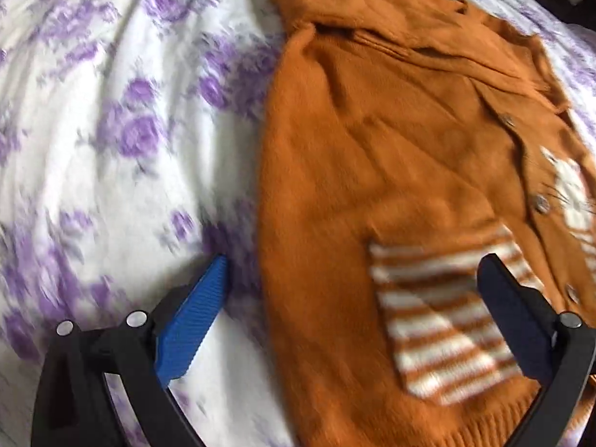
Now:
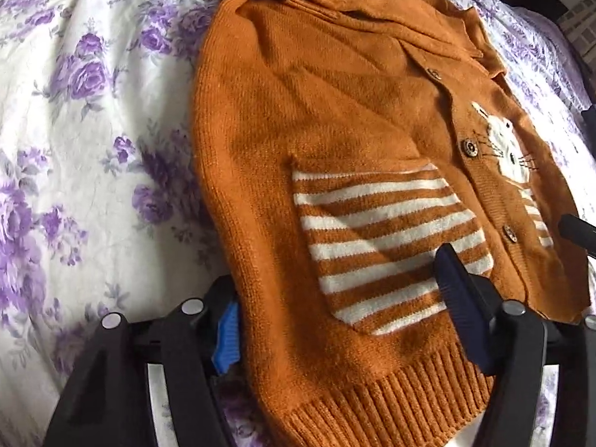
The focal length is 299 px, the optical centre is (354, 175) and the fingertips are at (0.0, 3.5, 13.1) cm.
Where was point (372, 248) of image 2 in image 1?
[445, 321]
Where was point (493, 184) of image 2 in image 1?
[559, 241]
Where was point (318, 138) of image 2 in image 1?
[397, 207]
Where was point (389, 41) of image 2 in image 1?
[461, 82]
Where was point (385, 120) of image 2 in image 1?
[462, 179]
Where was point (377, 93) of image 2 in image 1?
[455, 148]
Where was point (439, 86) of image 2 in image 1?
[512, 134]
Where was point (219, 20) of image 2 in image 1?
[285, 64]
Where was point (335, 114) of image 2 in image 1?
[413, 177]
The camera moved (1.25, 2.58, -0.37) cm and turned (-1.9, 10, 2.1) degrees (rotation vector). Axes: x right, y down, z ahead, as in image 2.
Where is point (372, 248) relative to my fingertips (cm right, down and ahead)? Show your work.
In image 1: (445, 321)
Lens distortion: too large to triangulate
Depth ≈ 11.3 cm
Right of the camera = (x - centre x) * depth / focal length = (372 - 354) * 11.3 / 299 = 0.7 cm
Down from the camera = (y - centre y) * depth / focal length = (248 - 175) * 11.3 / 299 = 2.8 cm
From the fingertips = (right, down, depth) - fingertips = (0.7, 2.8, 11.3) - (0.0, 3.5, 13.1) = (0.7, -0.7, -1.8) cm
Between the fingers? maybe
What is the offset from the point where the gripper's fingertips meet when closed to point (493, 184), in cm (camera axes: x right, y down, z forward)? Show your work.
In image 1: (559, 241)
Lens distortion: too large to triangulate
Depth ≈ 17.1 cm
Right of the camera ≈ 8.6 cm
Down from the camera ≈ 0.5 cm
From the fingertips = (right, down, depth) - fingertips = (8.6, 0.5, 17.1) - (0.0, 3.5, 13.1) = (8.6, -3.0, 4.0) cm
Between the fingers? no
